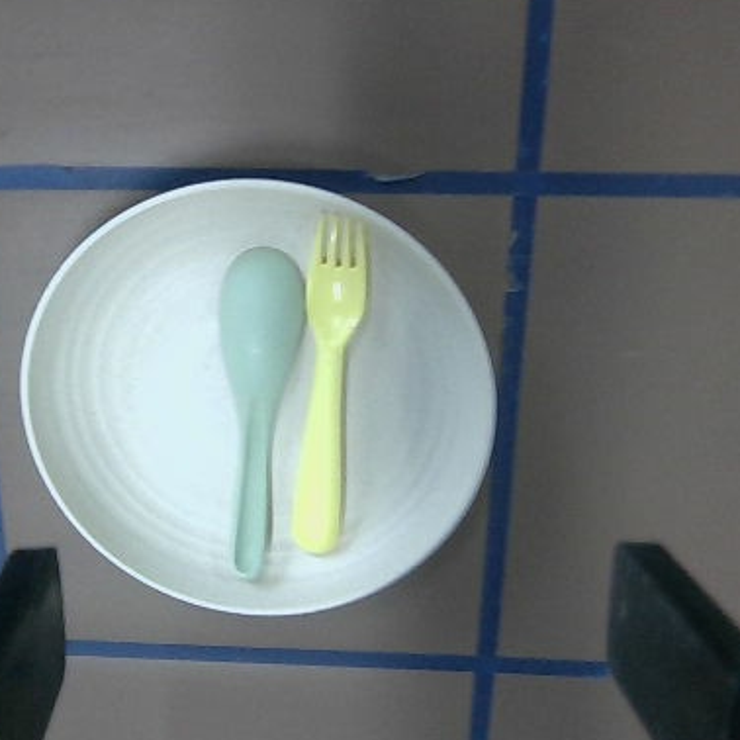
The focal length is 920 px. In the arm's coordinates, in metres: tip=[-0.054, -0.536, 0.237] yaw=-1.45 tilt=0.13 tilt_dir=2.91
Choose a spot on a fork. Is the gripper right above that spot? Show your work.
Fork: pixel (341, 249)
Spot straight below the gripper: (333, 255)
Gap right in the image ≈ 0.003 m
Gap up in the image ≈ 0.003 m
Image right, in the arm's axes = (cos(yaw), sin(yaw)) = (cos(-1.45), sin(-1.45)) = (0.121, -0.993)
Image up, in the arm's axes = (-sin(yaw), cos(yaw)) = (0.993, 0.121)
Move = gap right × image right + gap up × image up = 0.003 × (0.121, -0.993) + 0.003 × (0.993, 0.121) = (0.003, -0.003) m
Target = tip + move = (-0.054, -0.536) + (0.003, -0.003) = (-0.051, -0.539) m
Length of the move = √(0.003² + (-0.003)²) = 0.004 m
Lined up (within 0.02 m)? 0.004 < 0.02, so yes
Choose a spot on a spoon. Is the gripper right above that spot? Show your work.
Spoon: pixel (263, 288)
Spot straight below the gripper: (333, 255)
Gap right in the image ≈ -0.029 m
Gap up in the image ≈ -0.014 m
Image right, in the arm's axes = (cos(yaw), sin(yaw)) = (cos(-1.45), sin(-1.45)) = (0.121, -0.993)
Image up, in the arm's axes = (-sin(yaw), cos(yaw)) = (0.993, 0.121)
Move = gap right × image right + gap up × image up = -0.029 × (0.121, -0.993) + (-0.014) × (0.993, 0.121) = (-0.017, 0.027) m
Target = tip + move = (-0.054, -0.536) + (-0.017, 0.027) = (-0.071, -0.509) m
Length of the move = √((-0.017)² + 0.027²) = 0.032 m
Lined up (within 0.02 m)? 0.032 ≥ 0.02, so no
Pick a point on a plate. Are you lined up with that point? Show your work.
Plate: pixel (128, 414)
Spot straight below the gripper: (333, 255)
Gap right in the image ≈ -0.093 m
Gap up in the image ≈ -0.075 m
Image right, in the arm's axes = (cos(yaw), sin(yaw)) = (cos(-1.45), sin(-1.45)) = (0.121, -0.993)
Image up, in the arm's axes = (-sin(yaw), cos(yaw)) = (0.993, 0.121)
Move = gap right × image right + gap up × image up = -0.093 × (0.121, -0.993) + (-0.075) × (0.993, 0.121) = (-0.086, 0.083) m
Target = tip + move = (-0.054, -0.536) + (-0.086, 0.083) = (-0.140, -0.453) m
Length of the move = √((-0.086)² + 0.083²) = 0.120 m
Lined up (within 0.02 m)? 0.120 ≥ 0.02, so no
